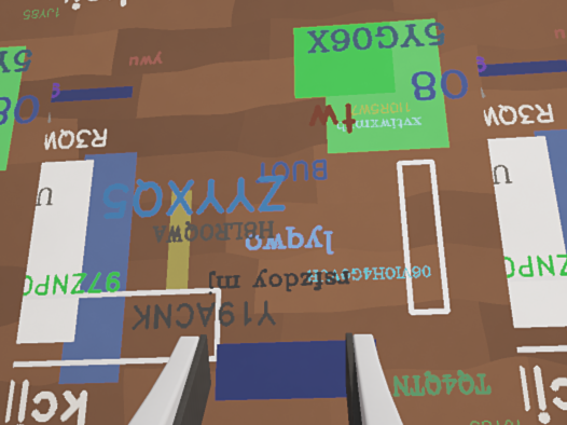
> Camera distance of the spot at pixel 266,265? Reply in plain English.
The depth is 30.2 centimeters.
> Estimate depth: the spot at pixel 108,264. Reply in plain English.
Approximately 31.1 centimeters.
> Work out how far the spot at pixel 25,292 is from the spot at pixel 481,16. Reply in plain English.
Somewhere around 28.7 centimeters.
